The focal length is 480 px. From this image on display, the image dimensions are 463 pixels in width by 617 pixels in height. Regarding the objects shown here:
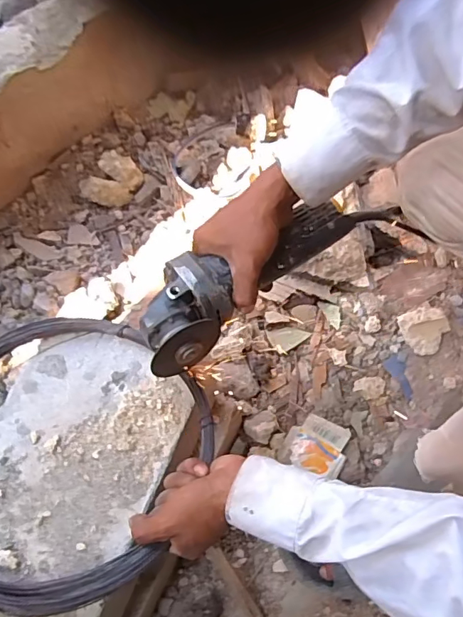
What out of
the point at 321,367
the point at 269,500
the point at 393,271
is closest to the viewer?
the point at 269,500

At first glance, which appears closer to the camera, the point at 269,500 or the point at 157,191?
the point at 269,500

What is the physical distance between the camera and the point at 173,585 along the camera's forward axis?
51.4cm

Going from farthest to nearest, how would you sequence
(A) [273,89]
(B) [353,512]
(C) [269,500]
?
(A) [273,89]
(C) [269,500]
(B) [353,512]

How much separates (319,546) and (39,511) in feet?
0.925

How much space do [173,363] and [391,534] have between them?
0.264 m

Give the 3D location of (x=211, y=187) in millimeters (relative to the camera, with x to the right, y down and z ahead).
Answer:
(-26, -183, 848)

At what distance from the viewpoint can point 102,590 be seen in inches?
15.14

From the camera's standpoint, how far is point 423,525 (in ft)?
0.952

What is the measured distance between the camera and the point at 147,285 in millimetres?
759

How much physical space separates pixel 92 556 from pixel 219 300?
0.900ft

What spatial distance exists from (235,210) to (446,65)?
210 millimetres

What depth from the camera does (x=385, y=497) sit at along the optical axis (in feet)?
1.109

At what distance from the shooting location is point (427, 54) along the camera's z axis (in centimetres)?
40.3

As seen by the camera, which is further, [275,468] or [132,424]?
[132,424]

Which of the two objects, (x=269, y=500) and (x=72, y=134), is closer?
(x=269, y=500)

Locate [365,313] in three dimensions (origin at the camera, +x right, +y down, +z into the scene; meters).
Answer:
(0.204, 0.016, 0.710)

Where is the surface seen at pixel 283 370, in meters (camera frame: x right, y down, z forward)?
(0.077, 0.096, 0.672)

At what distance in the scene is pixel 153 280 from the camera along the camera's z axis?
76.4 cm

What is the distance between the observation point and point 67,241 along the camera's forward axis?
0.801m

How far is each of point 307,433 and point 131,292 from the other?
342 millimetres

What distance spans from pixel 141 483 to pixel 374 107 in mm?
402

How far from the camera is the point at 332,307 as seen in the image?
716 mm
